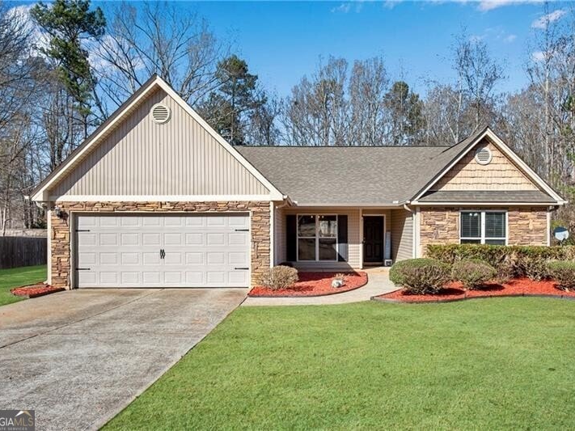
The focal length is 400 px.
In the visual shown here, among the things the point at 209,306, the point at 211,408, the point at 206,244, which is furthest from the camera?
the point at 206,244

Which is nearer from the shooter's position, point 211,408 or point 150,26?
point 211,408

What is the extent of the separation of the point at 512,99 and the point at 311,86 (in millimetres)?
16925

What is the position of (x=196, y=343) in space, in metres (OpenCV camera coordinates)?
(-1.46, 2.04, 6.47)

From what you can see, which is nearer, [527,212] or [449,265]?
[449,265]

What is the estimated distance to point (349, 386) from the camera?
4.65 m

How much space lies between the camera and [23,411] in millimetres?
4261

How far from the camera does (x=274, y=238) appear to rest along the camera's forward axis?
39.9 feet

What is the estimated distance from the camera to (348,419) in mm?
3864

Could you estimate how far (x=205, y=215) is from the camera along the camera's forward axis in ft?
39.8

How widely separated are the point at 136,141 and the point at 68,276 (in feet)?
14.8

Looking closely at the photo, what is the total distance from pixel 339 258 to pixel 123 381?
12.2 m

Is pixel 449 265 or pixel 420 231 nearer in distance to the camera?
pixel 449 265

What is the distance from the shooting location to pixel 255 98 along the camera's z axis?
34.1 metres

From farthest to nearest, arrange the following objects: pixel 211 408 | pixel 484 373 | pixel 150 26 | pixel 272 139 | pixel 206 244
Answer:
1. pixel 272 139
2. pixel 150 26
3. pixel 206 244
4. pixel 484 373
5. pixel 211 408

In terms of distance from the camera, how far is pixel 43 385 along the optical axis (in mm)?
4917

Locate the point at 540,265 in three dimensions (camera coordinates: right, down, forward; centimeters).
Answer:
(753, 149, 1184)

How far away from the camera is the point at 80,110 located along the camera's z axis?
28.3m

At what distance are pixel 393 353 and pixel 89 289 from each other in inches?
386

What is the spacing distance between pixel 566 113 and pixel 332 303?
1106 inches

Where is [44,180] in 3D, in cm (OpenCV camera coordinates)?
(-701, -101, 1179)

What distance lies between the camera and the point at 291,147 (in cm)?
2009

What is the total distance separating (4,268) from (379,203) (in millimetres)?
18561
